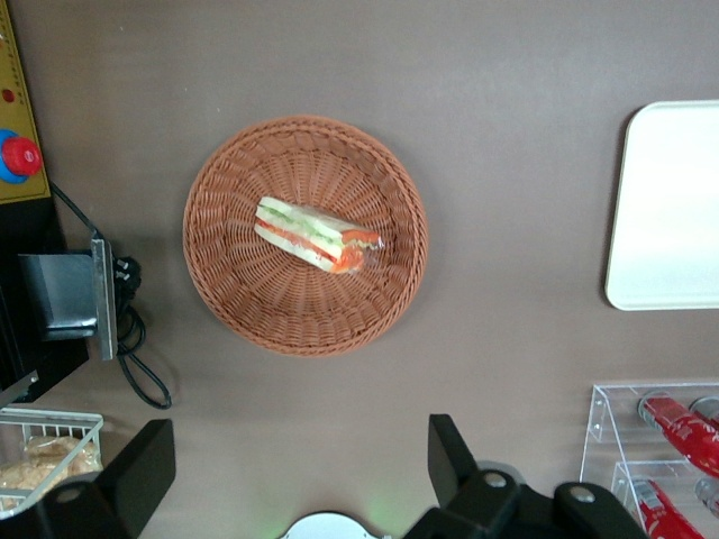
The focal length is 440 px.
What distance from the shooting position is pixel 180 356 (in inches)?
24.55

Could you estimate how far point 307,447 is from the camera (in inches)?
26.31

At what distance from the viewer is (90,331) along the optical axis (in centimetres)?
54.1

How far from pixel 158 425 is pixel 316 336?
0.437m

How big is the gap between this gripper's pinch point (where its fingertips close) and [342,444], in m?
0.545

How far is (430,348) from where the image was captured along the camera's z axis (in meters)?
0.620

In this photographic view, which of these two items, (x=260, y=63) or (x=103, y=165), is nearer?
(x=260, y=63)

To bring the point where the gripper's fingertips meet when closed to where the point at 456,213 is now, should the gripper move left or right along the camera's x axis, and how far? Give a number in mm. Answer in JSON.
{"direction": "right", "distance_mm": 134}

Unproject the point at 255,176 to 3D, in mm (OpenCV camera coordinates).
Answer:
(-133, -122, 540)

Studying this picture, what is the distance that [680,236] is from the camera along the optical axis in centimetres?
57.0

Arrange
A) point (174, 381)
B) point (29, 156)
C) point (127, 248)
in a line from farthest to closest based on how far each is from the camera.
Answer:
point (174, 381) → point (127, 248) → point (29, 156)

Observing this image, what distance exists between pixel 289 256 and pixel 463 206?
0.234 m

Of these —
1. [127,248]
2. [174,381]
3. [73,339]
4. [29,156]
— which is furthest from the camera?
[174,381]

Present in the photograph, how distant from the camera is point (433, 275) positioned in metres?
0.589

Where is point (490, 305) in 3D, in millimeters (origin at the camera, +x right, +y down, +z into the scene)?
(176, 43, 601)

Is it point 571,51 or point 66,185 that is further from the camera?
point 66,185

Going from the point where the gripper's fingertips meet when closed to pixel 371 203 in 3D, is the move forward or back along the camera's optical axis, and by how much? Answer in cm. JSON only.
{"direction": "forward", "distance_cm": 38.4}

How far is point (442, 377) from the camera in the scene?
634mm

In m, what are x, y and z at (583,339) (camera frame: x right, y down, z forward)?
(0.314, 0.092, 0.616)

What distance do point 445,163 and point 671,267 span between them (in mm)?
340

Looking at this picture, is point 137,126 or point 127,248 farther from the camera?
point 127,248

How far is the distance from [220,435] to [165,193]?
1.201ft

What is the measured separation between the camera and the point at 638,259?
57.9cm

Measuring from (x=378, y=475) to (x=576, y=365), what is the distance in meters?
0.345

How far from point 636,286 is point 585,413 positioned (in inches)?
8.09

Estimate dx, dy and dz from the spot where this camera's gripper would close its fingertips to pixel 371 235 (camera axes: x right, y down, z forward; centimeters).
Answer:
(2.3, -10.1, 36.4)

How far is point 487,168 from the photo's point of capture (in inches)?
21.57
